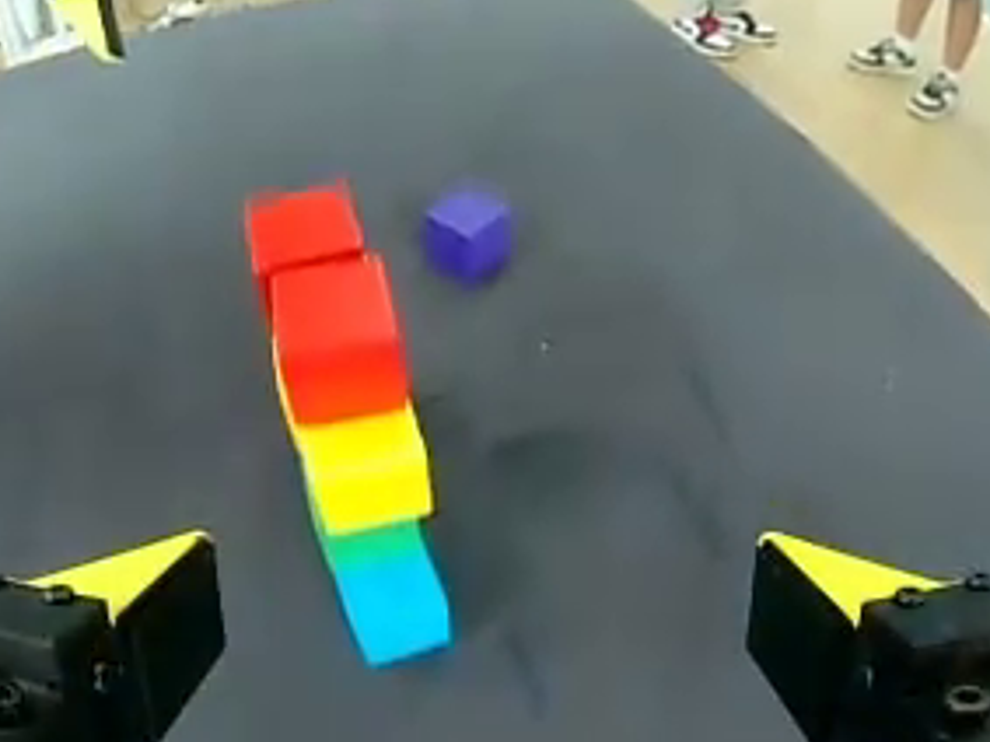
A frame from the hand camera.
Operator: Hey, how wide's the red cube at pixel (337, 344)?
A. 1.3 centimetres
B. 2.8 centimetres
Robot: B
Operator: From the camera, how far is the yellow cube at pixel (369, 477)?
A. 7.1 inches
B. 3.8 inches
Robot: A
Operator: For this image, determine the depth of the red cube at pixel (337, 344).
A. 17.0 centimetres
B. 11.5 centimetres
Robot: A
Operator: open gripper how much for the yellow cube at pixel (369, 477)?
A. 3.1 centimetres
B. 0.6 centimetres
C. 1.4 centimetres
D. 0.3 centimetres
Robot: A
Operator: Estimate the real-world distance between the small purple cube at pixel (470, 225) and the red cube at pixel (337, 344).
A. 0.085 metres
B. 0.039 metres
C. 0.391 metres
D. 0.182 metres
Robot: D
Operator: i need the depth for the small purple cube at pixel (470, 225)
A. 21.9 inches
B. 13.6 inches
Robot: B
